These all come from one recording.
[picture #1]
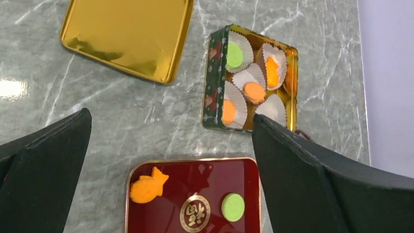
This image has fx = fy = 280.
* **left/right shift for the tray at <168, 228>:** left 14 mm
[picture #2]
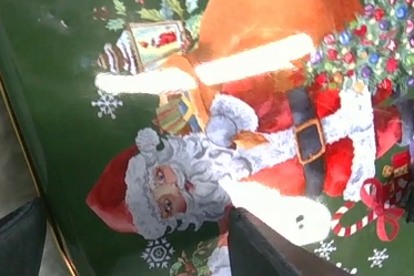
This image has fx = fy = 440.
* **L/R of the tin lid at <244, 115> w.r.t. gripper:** right
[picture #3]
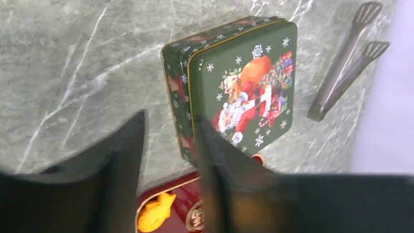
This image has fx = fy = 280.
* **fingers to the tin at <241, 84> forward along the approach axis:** 131 mm
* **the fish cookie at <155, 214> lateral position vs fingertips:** left 28 mm
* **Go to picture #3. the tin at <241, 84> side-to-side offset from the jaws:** right 73 mm
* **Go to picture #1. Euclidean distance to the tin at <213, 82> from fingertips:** 316 mm
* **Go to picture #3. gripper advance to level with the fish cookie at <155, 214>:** 21 mm
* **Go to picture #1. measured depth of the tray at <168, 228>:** 414 mm
